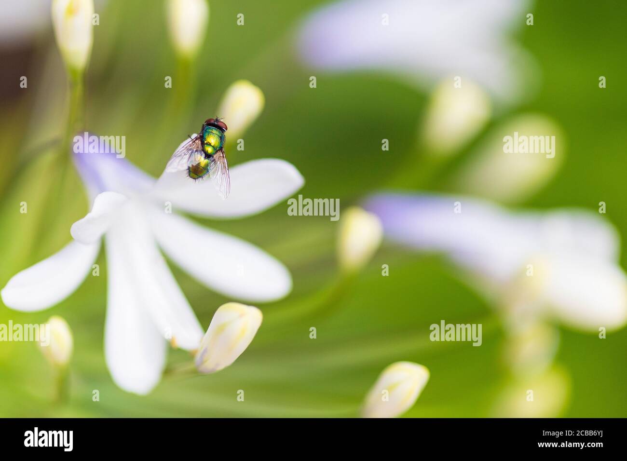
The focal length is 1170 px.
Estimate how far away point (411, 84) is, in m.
0.18
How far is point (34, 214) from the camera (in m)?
0.17
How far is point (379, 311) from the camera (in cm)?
18.2
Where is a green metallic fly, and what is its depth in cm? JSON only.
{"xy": [205, 156], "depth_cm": 14.8}
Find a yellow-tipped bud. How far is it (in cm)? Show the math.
Location: (455, 116)
Endpoints: (430, 150), (477, 85)
Size in the image = √((477 − 430)² + (150 − 85)²) = 80 px
Real size ≈ 1.1 cm
Distance from the camera = focal length × real size ÷ size in the image = 1170 × 1.1 ÷ 80 = 16.1 cm
